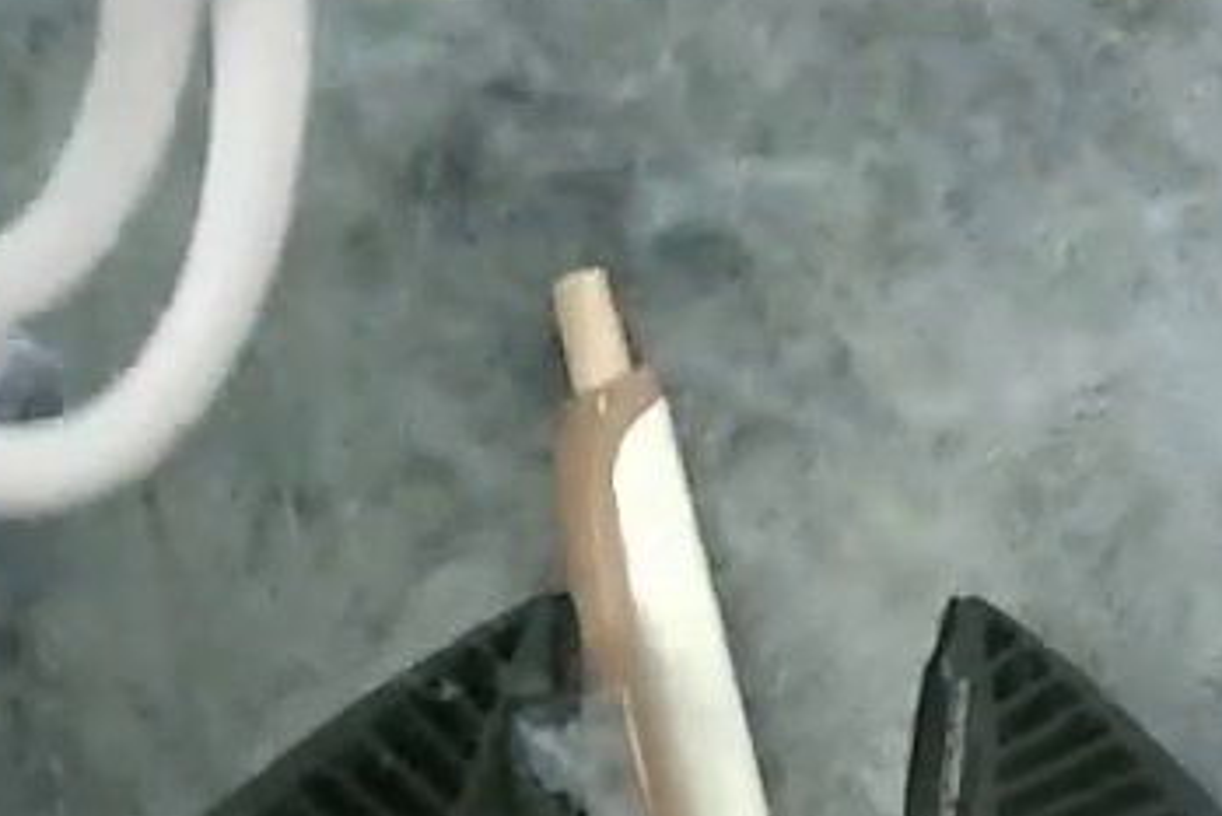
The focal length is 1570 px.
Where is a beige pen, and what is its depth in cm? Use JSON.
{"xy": [656, 579], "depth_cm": 15.2}
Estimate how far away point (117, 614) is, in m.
0.148
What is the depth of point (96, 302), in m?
0.153
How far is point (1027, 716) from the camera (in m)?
0.114
